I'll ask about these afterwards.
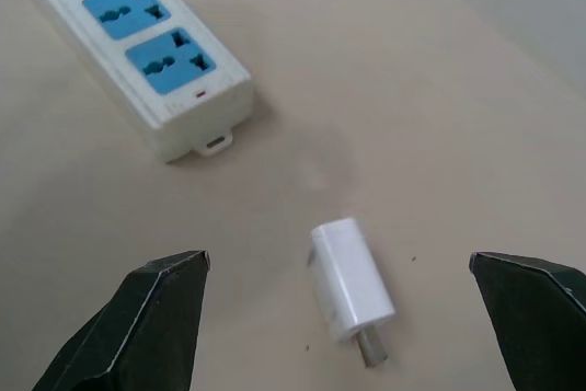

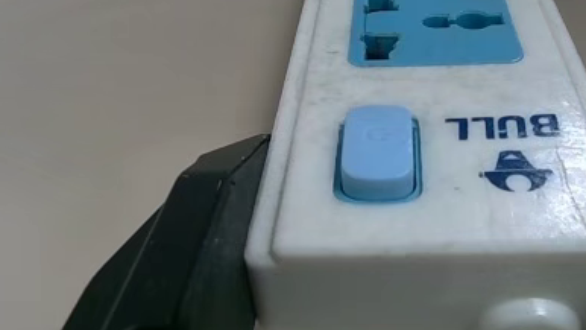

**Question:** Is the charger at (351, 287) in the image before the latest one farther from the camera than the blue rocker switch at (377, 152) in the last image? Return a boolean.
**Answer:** True

